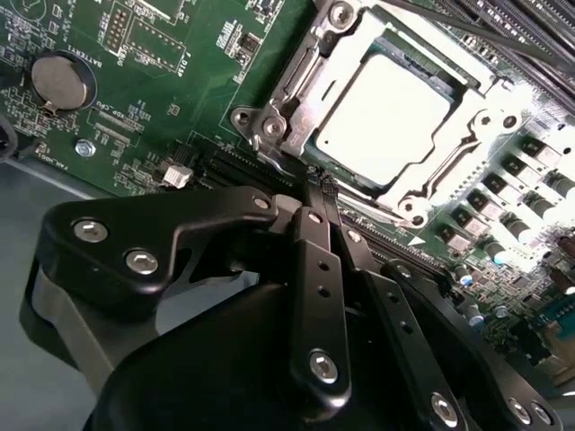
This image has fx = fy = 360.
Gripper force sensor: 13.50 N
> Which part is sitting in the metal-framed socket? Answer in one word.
CPU
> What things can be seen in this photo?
A green circuit board, a CPU in its socket, a coin battery, memory slots and a black gripper.
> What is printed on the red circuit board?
The board is green, with white markings.
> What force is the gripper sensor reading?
13.50 N
> Please estimate how far the closed cpu cover at pixel 467,148 lies from the locking lever at pixel 281,165. Give it in centimeters.
7.8
